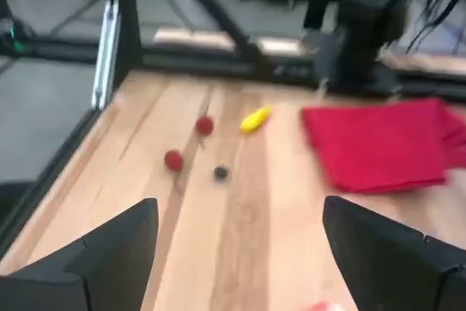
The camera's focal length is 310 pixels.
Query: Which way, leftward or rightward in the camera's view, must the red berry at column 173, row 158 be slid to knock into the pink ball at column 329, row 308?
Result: rightward
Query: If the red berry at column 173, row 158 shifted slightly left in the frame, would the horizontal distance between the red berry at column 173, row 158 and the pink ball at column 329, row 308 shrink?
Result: no
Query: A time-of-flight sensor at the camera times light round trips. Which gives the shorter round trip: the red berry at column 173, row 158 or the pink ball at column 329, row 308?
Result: the pink ball
